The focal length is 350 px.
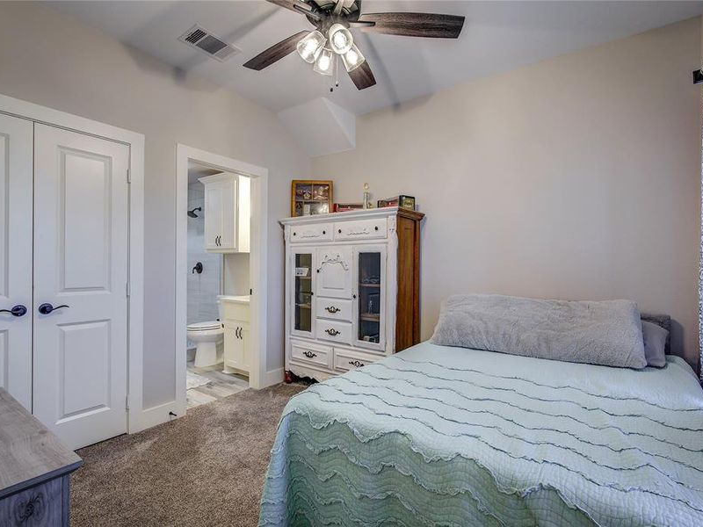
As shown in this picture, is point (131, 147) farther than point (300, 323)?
No

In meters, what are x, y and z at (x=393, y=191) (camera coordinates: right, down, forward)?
(0.39, -0.68, 3.34)

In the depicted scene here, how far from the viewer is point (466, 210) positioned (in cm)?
296

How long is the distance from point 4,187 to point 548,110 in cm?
352

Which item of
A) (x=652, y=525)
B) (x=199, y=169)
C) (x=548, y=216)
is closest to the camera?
(x=652, y=525)

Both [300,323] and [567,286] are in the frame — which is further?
[300,323]

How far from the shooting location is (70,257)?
2170mm

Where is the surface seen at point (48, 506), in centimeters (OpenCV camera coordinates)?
(-72, 58, 82)

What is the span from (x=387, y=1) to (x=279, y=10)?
0.64m

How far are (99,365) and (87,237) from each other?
848mm

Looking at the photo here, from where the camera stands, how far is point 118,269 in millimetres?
2377

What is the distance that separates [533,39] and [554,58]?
1.05 ft

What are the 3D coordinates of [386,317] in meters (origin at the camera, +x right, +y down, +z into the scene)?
(0.28, 0.44, 2.88)

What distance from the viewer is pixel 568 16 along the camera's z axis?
218 cm

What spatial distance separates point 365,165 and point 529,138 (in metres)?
1.45

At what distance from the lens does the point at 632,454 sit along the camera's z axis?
997mm

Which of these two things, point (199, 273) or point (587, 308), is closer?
point (587, 308)

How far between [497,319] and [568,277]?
0.68 meters

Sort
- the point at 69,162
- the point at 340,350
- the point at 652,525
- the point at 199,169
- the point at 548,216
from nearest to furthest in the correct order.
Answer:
the point at 652,525
the point at 69,162
the point at 548,216
the point at 340,350
the point at 199,169

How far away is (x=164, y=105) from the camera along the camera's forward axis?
2633mm

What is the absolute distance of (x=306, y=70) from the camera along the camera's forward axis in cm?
279

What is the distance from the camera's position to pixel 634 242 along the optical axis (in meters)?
2.33

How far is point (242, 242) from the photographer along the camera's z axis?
389 cm
